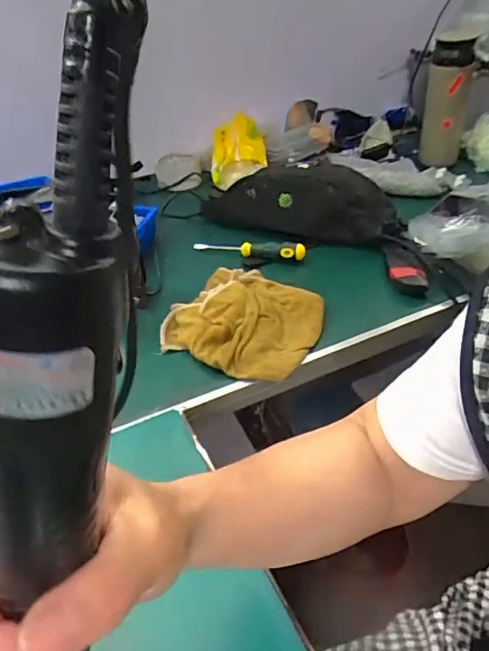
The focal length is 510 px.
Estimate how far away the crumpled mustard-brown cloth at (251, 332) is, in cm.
57.2
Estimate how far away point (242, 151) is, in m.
0.841
